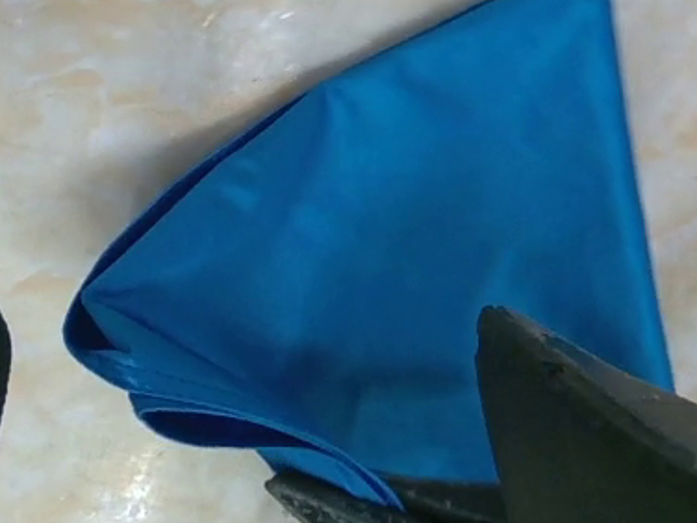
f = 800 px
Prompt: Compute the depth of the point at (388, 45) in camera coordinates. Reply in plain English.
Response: The point at (388, 45) appears at a camera distance of 10 inches.

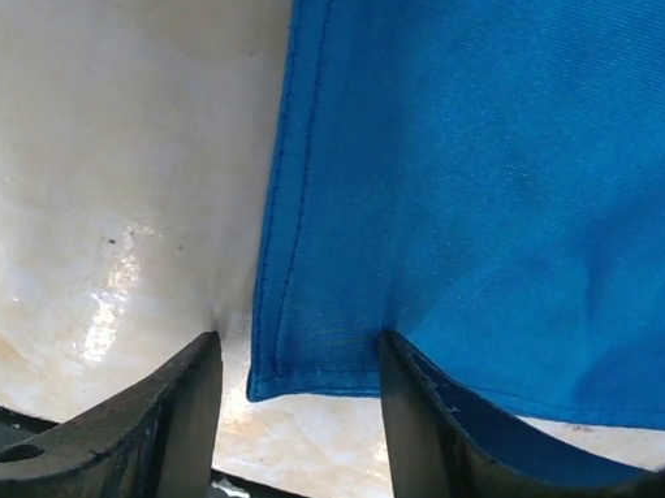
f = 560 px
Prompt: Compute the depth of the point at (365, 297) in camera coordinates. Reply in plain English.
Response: The point at (365, 297) appears at a camera distance of 5 inches.

